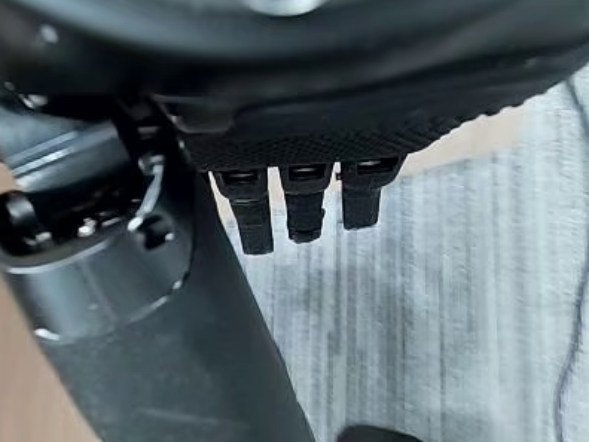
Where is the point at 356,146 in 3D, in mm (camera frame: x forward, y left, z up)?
(78, -10, 12)

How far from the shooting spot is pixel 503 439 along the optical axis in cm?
52.5

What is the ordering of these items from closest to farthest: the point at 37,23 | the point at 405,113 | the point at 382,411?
1. the point at 37,23
2. the point at 405,113
3. the point at 382,411

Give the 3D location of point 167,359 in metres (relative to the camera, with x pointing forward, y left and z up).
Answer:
(0.059, 0.017, -0.019)

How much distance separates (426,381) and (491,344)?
87 mm

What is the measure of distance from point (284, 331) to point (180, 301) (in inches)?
22.62

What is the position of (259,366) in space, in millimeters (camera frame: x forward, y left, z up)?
(69, 6, -23)

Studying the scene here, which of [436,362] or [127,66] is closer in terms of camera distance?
[127,66]

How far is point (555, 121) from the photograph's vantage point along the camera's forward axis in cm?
59.6

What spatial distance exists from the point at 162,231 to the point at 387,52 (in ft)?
0.114

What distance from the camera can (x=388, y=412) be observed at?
0.558m

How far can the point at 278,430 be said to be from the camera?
0.072 m

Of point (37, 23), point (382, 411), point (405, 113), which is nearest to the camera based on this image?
point (37, 23)

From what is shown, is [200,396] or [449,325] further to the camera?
[449,325]

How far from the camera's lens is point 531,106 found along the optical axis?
0.605m

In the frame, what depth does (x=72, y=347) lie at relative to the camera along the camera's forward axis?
56 mm

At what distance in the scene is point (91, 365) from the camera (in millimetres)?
57

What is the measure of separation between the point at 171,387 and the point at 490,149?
0.591m

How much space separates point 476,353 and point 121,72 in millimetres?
579

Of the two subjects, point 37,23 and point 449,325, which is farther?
point 449,325

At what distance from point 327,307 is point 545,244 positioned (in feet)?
0.864

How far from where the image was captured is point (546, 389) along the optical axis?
52.9 centimetres

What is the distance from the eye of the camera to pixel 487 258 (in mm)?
576
